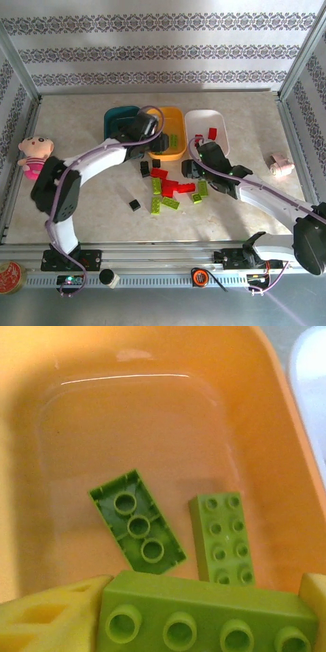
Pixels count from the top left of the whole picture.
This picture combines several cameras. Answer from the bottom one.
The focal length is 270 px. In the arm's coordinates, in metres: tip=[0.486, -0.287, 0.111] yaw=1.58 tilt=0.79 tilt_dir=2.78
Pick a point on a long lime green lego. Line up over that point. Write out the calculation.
Long lime green lego: at (208, 601)
Going straight down, the gripper lands at: (205, 588)
Gap right in the image: about -0.006 m
Gap up in the image: about -0.002 m
Image right, in the arm's axes = (cos(yaw), sin(yaw)) = (cos(1.58), sin(1.58)) = (-0.009, 1.000)
Image up, in the arm's axes = (-sin(yaw), cos(yaw)) = (-1.000, -0.009)
Move = gap right * image right + gap up * image up = -0.006 * (-0.009, 1.000) + (-0.002) * (-1.000, -0.009) = (0.002, -0.006) m
New position = tip + move = (0.486, -0.287) + (0.002, -0.006) = (0.488, -0.293) m
Length of the move = sqrt(0.002^2 + (-0.006)^2) = 0.006 m
Lined up before moving (within 0.02 m)? 0.006 < 0.02, so yes
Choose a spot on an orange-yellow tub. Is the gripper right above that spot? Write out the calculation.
Orange-yellow tub: at (161, 428)
Going straight down, the gripper lands at: (205, 588)
Gap right in the image: about -0.005 m
Gap up in the image: about 0.104 m
Image right, in the arm's axes = (cos(yaw), sin(yaw)) = (cos(1.58), sin(1.58)) = (-0.009, 1.000)
Image up, in the arm's axes = (-sin(yaw), cos(yaw)) = (-1.000, -0.009)
Move = gap right * image right + gap up * image up = -0.005 * (-0.009, 1.000) + 0.104 * (-1.000, -0.009) = (-0.104, -0.006) m
New position = tip + move = (0.486, -0.287) + (-0.104, -0.006) = (0.382, -0.293) m
Length of the move = sqrt((-0.104)^2 + (-0.006)^2) = 0.104 m
Lined up (within 0.02 m)? 0.104 >= 0.02, so no
